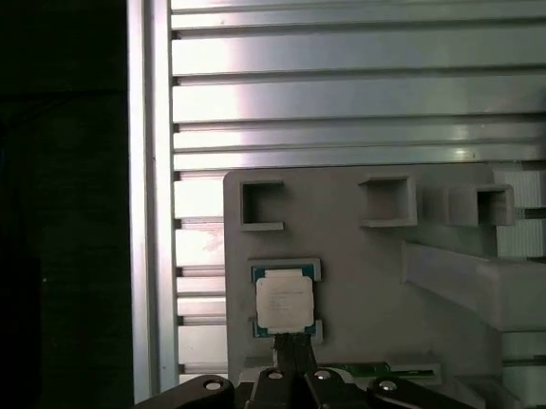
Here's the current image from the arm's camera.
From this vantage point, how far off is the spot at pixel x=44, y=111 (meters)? Approximately 1.070 m.
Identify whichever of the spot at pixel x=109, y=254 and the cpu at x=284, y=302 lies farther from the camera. The spot at pixel x=109, y=254 is further.
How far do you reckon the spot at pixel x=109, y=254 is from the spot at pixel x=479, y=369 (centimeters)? Straight line: 107.3 cm.
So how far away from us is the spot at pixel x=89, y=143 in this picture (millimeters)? Depth: 1157 mm.
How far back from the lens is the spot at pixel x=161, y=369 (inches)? Estimated at 12.1 in.
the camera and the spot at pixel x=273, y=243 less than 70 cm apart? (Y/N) Y
